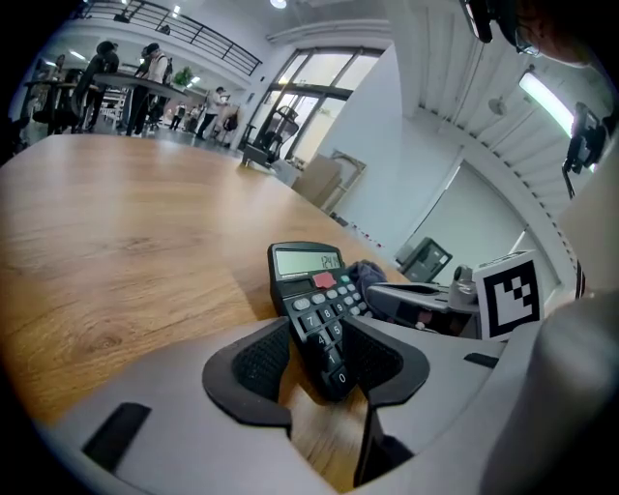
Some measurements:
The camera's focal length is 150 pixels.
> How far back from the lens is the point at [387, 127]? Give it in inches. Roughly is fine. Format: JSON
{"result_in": 76}
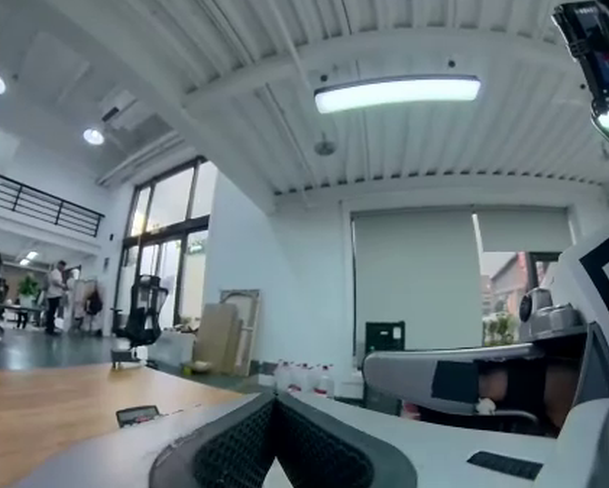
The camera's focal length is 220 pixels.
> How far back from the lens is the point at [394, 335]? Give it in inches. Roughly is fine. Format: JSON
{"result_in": 74}
